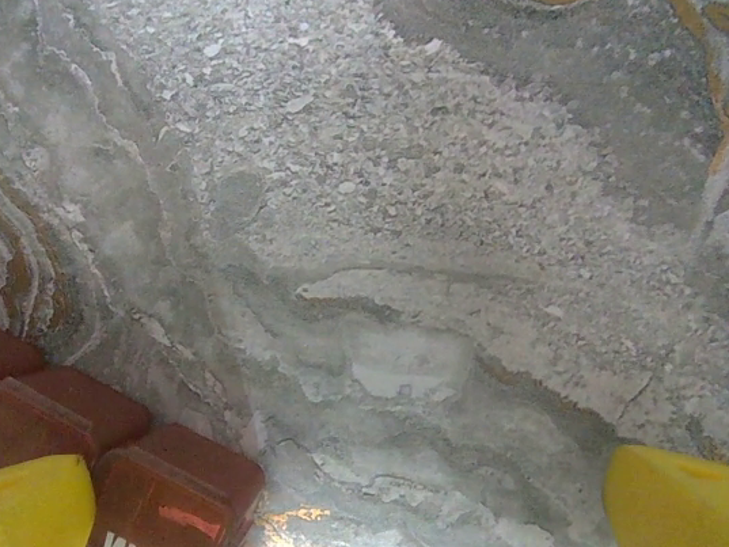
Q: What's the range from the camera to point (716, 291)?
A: Roughly 10.2 cm from the viewpoint.
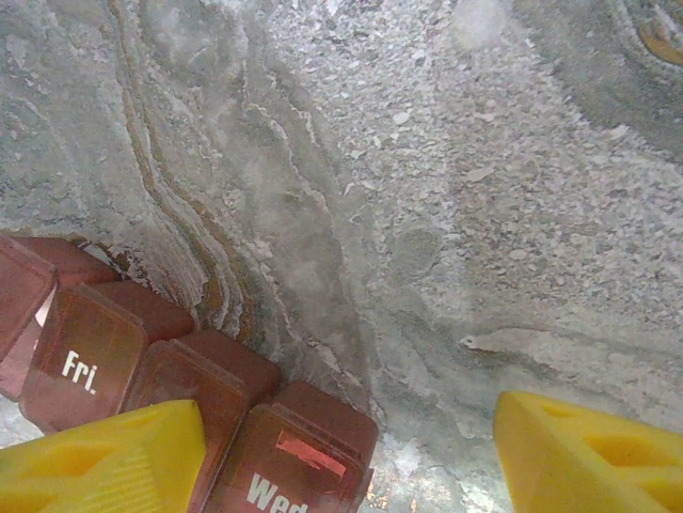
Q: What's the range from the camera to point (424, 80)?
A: Roughly 9.8 cm from the viewpoint.
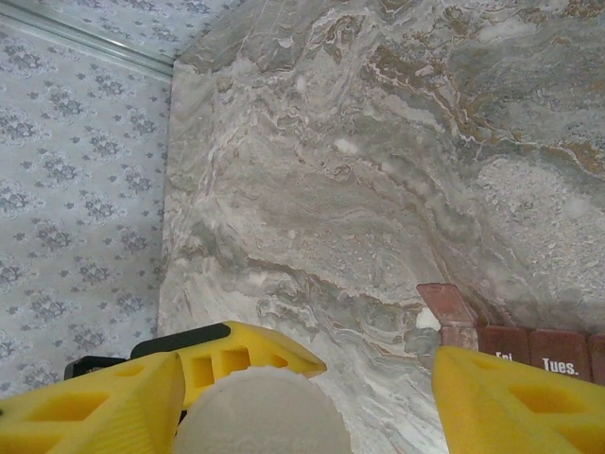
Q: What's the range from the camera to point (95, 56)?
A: Roughly 66.5 cm from the viewpoint.
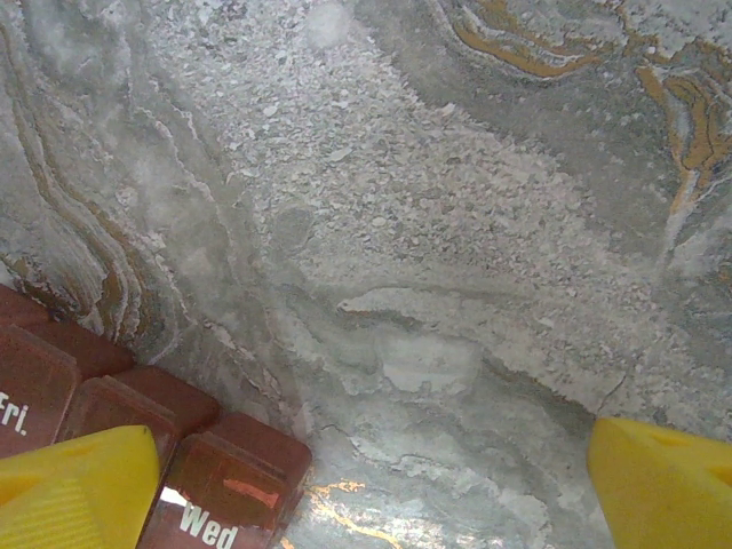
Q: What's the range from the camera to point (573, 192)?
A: Roughly 10.7 cm from the viewpoint.
